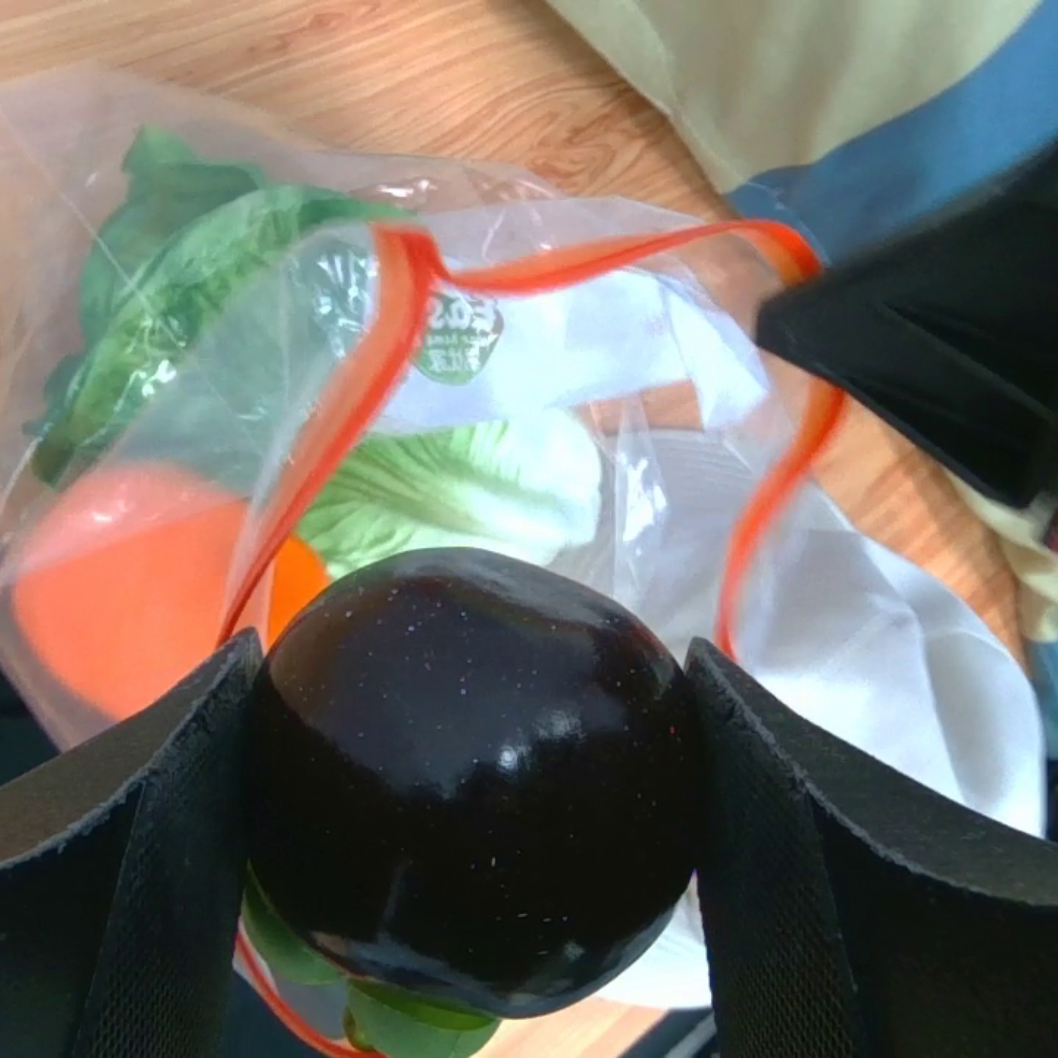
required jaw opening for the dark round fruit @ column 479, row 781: 6.1cm
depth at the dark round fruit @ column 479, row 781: 11.1cm
